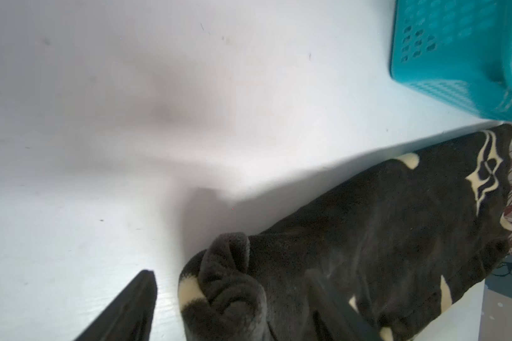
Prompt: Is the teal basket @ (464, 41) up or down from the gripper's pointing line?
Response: up

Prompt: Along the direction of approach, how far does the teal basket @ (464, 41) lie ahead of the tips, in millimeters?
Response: 155

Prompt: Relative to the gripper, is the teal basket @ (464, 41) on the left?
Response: Nope.

